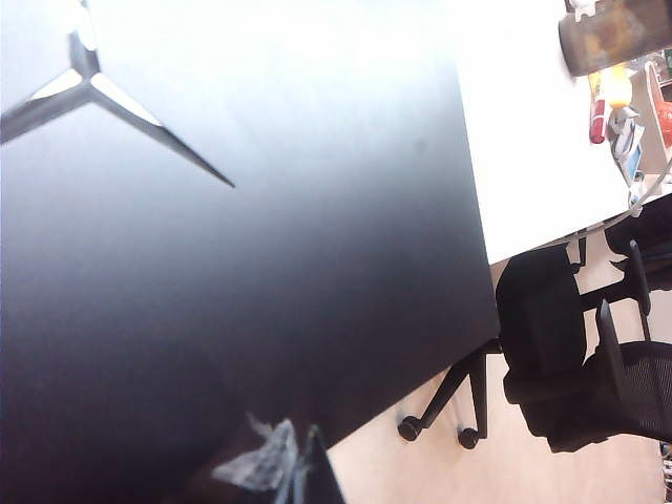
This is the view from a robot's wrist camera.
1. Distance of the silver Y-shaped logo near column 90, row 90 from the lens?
approximately 10 centimetres
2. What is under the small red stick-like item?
A white tabletop
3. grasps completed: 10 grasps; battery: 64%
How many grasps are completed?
10 grasps have been completed.
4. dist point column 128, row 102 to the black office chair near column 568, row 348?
approximately 141 centimetres
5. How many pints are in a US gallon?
8 pints
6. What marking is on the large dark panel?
A silver three-pointed shape
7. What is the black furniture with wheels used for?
Sitting on
